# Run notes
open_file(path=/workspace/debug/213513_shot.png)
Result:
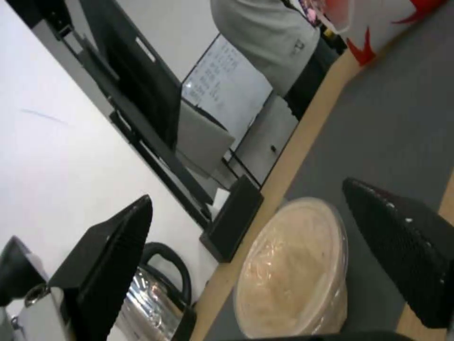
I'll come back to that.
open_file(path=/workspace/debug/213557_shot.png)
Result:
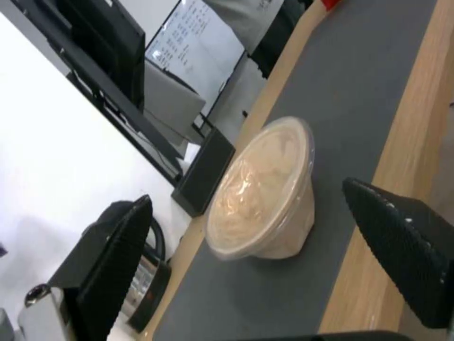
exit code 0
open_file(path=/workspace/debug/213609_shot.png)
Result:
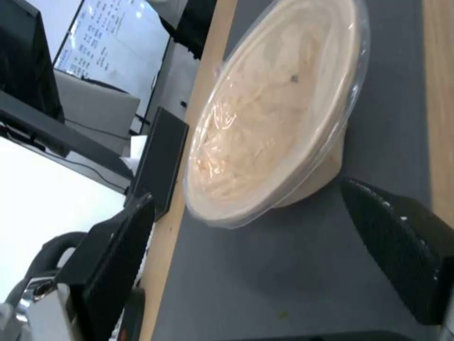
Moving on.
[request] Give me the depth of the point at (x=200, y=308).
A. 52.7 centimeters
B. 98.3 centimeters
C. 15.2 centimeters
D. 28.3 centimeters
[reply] D
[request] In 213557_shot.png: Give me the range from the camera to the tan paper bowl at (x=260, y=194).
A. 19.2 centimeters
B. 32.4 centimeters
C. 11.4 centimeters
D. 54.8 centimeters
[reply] B
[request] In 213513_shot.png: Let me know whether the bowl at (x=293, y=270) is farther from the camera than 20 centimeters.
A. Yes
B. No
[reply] A
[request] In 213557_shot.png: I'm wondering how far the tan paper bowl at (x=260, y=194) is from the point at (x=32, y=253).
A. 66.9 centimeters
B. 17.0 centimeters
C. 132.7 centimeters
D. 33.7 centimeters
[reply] A
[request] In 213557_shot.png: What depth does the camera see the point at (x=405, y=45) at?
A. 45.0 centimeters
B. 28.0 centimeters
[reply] B
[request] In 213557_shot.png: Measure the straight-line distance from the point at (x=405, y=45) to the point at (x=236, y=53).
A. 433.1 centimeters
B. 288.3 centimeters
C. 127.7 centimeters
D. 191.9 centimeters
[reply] B
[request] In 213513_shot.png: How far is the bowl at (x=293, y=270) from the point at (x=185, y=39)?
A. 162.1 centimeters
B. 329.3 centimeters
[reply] B
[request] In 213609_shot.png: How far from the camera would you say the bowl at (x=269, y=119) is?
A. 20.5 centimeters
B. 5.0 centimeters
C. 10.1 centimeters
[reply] A
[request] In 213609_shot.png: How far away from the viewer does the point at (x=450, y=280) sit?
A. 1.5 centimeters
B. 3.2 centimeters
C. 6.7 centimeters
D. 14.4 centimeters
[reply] C
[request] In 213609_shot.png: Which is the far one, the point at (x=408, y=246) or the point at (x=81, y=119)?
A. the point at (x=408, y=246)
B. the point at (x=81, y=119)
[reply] B
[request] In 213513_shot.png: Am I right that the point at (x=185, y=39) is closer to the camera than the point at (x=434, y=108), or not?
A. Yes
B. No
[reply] B
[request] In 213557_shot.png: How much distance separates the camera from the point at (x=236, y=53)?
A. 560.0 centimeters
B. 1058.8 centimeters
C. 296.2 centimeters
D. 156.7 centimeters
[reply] C
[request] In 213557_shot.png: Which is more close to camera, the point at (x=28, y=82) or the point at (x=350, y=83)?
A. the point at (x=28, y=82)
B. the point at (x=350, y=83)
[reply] B
